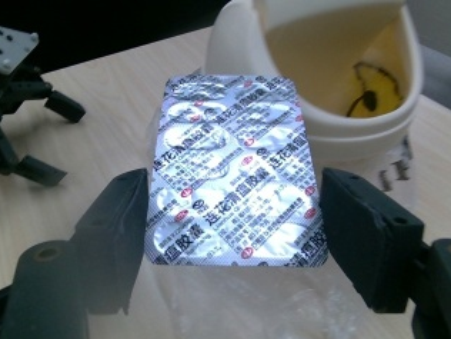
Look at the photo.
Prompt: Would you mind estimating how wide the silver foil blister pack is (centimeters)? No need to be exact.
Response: Around 5 centimetres.

